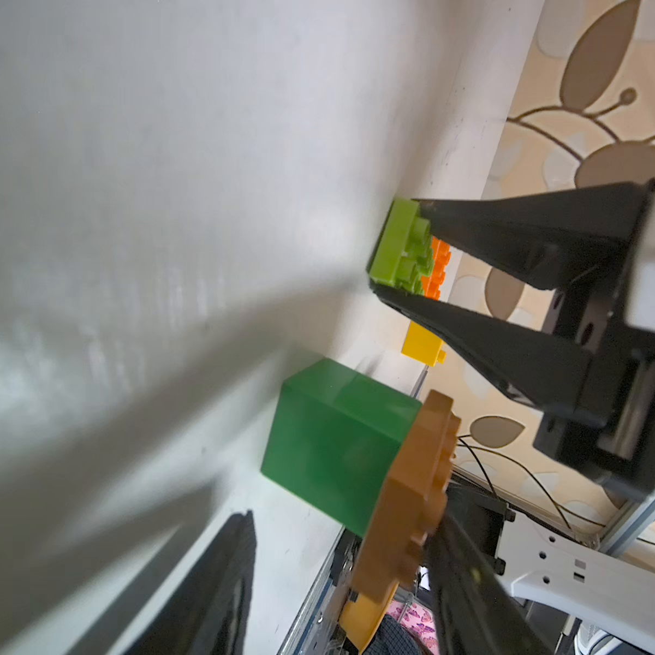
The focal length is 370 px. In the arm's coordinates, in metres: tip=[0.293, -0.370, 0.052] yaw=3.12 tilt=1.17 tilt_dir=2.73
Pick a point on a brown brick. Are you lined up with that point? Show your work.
Brown brick: at (410, 487)
Spot straight below the gripper: (240, 478)
Offset right in the image ≈ 0.006 m
Offset up in the image ≈ 0.027 m (measured parallel to the ground, though from here the point appears below the landing spot)
Image right, in the arm's axes = (cos(yaw), sin(yaw)) = (cos(3.12), sin(3.12)) = (-1.000, 0.022)
Image up, in the arm's axes = (-sin(yaw), cos(yaw)) = (-0.022, -1.000)
Move = offset right · image right + offset up · image up = 0.006 · (-1.000, 0.022) + 0.027 · (-0.022, -1.000) = (-0.007, -0.027) m
Goal = tip + move = (0.293, -0.370) + (-0.007, -0.027) = (0.286, -0.397) m
Distance to move = √((-0.007)² + (-0.027)²) = 0.028 m
Lined up (within 0.02 m)? 0.028 ≥ 0.02, so no
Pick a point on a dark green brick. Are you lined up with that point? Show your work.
Dark green brick: at (331, 442)
Spot straight below the gripper: (240, 478)
Offset right in the image ≈ 0.017 m
Offset up in the image ≈ 0.005 m
Image right, in the arm's axes = (cos(yaw), sin(yaw)) = (cos(3.12), sin(3.12)) = (-1.000, 0.022)
Image up, in the arm's axes = (-sin(yaw), cos(yaw)) = (-0.022, -1.000)
Move = offset right · image right + offset up · image up = 0.017 · (-1.000, 0.022) + 0.005 · (-0.022, -1.000) = (-0.017, -0.005) m
Goal = tip + move = (0.293, -0.370) + (-0.017, -0.005) = (0.276, -0.375) m
Distance to move = √((-0.017)² + (-0.005)²) = 0.018 m
Lined up (within 0.02 m)? 0.018 < 0.02, so yes
